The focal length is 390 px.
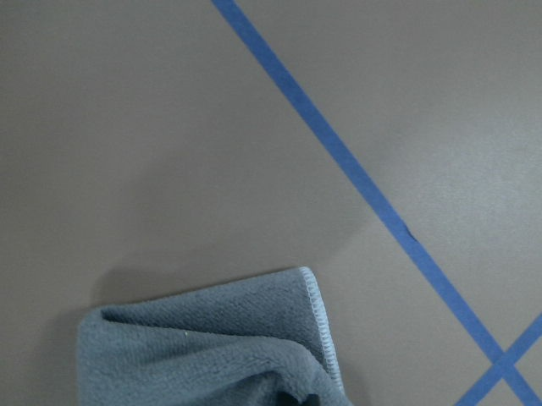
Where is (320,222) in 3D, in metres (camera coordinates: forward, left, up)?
(0.214, -0.027, -0.009)

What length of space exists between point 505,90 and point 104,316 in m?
0.256

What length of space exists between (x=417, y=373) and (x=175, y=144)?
0.182 metres

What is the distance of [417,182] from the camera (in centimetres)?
22.4

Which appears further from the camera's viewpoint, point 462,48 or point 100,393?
point 462,48

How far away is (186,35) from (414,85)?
130 millimetres

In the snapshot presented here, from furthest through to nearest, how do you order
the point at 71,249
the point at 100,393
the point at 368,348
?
the point at 368,348 → the point at 71,249 → the point at 100,393

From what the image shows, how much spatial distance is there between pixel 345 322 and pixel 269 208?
0.245 ft

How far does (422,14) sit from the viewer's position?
229 millimetres

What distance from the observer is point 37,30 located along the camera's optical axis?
19.6 centimetres

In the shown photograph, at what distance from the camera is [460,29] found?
0.761 feet

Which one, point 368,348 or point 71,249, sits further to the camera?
point 368,348

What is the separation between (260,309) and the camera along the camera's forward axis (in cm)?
19.9

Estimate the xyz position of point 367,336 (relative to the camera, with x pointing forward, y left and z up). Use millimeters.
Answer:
(215, -53, -72)

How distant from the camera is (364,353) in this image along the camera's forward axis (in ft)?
0.704

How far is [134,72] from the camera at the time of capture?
0.665ft

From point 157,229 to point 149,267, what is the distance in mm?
20

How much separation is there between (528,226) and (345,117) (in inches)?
5.04

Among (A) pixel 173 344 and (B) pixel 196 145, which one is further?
(B) pixel 196 145

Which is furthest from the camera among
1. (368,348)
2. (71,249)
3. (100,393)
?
(368,348)

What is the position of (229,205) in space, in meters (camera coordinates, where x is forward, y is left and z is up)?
(0.207, 0.022, 0.000)

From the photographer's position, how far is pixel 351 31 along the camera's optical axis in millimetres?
221

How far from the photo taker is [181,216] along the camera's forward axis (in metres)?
0.203
